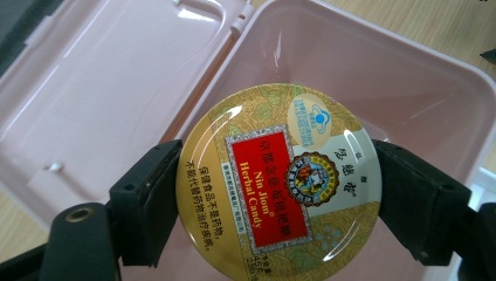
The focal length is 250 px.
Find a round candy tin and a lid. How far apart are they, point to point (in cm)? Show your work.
Round candy tin: at (277, 190), depth ~ 7.9 cm
Lid: at (117, 54), depth ~ 21.8 cm
Offset across the image ~ 15.1 cm
Depth offset = 21.8 - 7.9 = 13.9 cm
Distance = sqrt(offset across the image**2 + depth offset**2) = sqrt(15.1**2 + 13.9**2) = 20.5 cm
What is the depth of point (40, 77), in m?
0.217
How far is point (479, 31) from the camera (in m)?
0.284
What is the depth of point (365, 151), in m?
0.080
